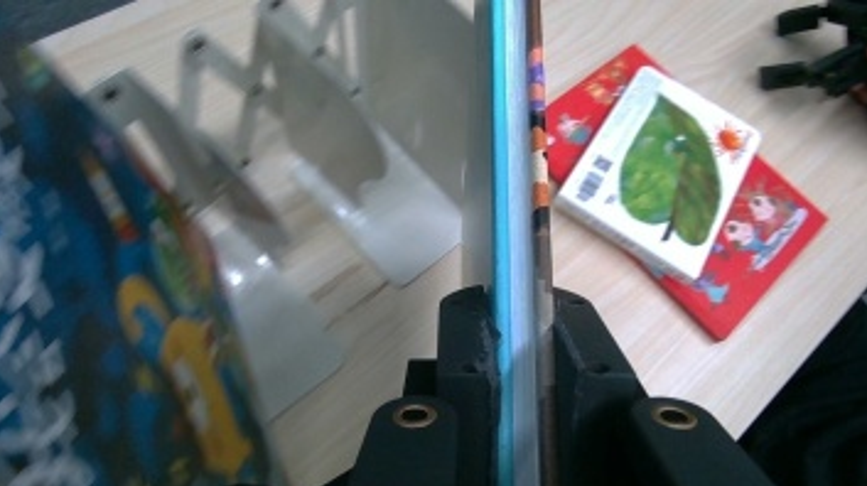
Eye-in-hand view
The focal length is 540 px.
1. Were the book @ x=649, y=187 exchanged with an item placed at the very middle of the picture, in which direction, right or left, would the book be carried?
left
2. If this image were projected onto a see-through screen, is the book on the left or right for viewers on the projector's side?
right
3. If you read the photo like a line of English text, does the cartoon cover @ x=101, y=425 come before or after the middle?
before
4. If the image were rotated by two quarter turns, would the cartoon cover @ x=101, y=425 sit on the right or left?
right
